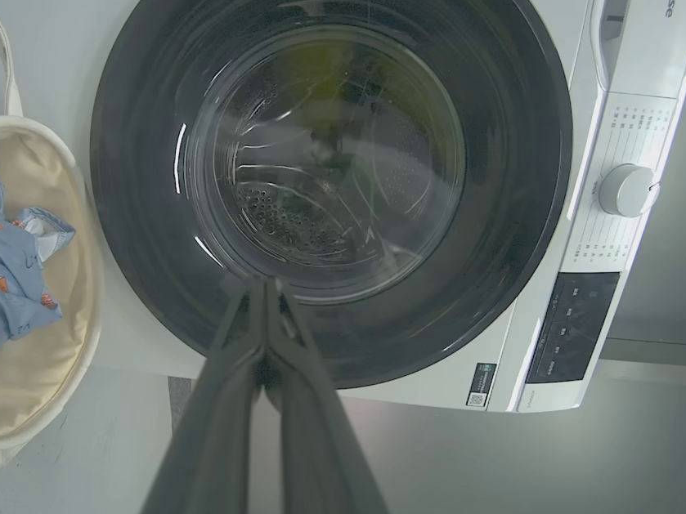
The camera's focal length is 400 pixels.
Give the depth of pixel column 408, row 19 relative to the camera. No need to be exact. 39 centimeters
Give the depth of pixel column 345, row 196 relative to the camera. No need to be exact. 48 centimeters
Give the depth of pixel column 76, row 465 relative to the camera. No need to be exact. 78 centimeters
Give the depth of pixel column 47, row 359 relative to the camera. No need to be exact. 42 centimeters
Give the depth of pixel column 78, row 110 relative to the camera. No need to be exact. 42 centimeters
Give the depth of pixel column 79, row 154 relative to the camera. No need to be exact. 43 centimeters
